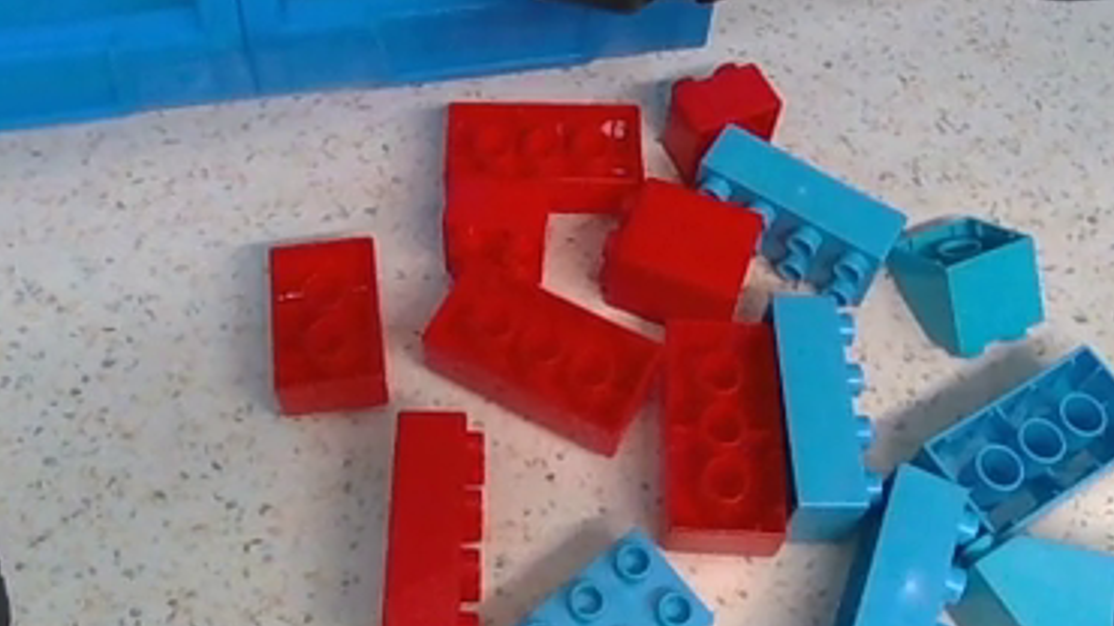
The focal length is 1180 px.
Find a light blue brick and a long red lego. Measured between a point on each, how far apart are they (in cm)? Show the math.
Light blue brick: pixel (829, 437), depth: about 31.7 cm
Long red lego: pixel (435, 576), depth: about 29.3 cm
Difference in the image plane: about 10.8 cm
Depth difference = 31.7 - 29.3 = 2.4 cm
Distance = sqrt(difference in the image plane^2 + depth difference^2) = sqrt(10.8^2 + 2.4^2) = 11.1 cm
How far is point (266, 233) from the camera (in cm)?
38.5
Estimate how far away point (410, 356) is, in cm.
36.1
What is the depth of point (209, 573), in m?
0.321
